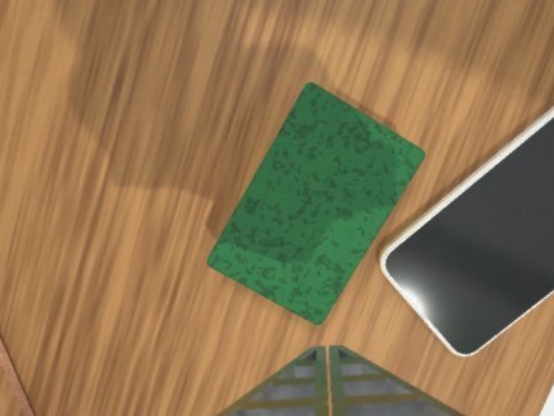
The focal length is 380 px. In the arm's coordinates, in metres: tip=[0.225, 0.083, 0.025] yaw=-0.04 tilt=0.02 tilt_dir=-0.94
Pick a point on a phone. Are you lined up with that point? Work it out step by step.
Phone: pixel (540, 210)
Spot straight below the gripper: (323, 301)
Gap right in the image ≈ 0.105 m
Gap up in the image ≈ 0.032 m
Image right, in the arm's axes = (cos(yaw), sin(yaw)) = (cos(-0.04), sin(-0.04)) = (0.999, -0.040)
Image up, in the arm's axes = (-sin(yaw), cos(yaw)) = (0.040, 0.999)
Move = gap right × image right + gap up × image up = 0.105 × (0.999, -0.040) + 0.032 × (0.040, 0.999) = (0.106, 0.028) m
New position = tip + move = (0.225, 0.083) + (0.106, 0.028) = (0.331, 0.111) m
Distance to move = √(0.106² + 0.028²) = 0.110 m
Lined up (within 0.02 m)? 0.110 ≥ 0.02, so no
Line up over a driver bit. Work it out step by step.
Driver bit: pixel (15, 383)
Spot straight below the gripper: (323, 301)
Gap right in the image ≈ -0.157 m
Gap up in the image ≈ -0.044 m
Image right, in the arm's axes = (cos(yaw), sin(yaw)) = (cos(-0.04), sin(-0.04)) = (0.999, -0.040)
Image up, in the arm's axes = (-sin(yaw), cos(yaw)) = (0.040, 0.999)
Move = gap right × image right + gap up × image up = -0.157 × (0.999, -0.040) + (-0.044) × (0.040, 0.999) = (-0.159, -0.038) m
New position = tip + move = (0.225, 0.083) + (-0.159, -0.038) = (0.066, 0.045) m
Distance to move = √((-0.159)² + (-0.038)²) = 0.163 m
Lined up already (within 0.02 m)? 0.163 ≥ 0.02, so no
